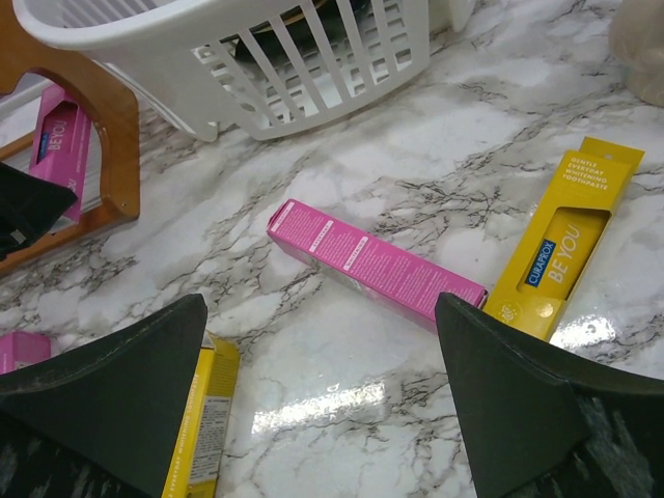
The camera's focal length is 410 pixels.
Tell me which is closer to the gripper's fingertips, the yellow carton at pixel (563, 233) or the magenta-pink toothpaste carton at pixel (60, 142).
The yellow carton.
in this photo, which way does the magenta-pink toothpaste carton at pixel (60, 142) have to slide to end up at the pink carton at pixel (397, 279): right or left?
Right.
Is it true that advancing the gripper 49 millimetres would make its fingertips overshoot the pink carton at pixel (397, 279)?
No.
With respect to the picture, does the magenta-pink toothpaste carton at pixel (60, 142) head down or up to reach the pink carton at pixel (397, 279)?
Down.
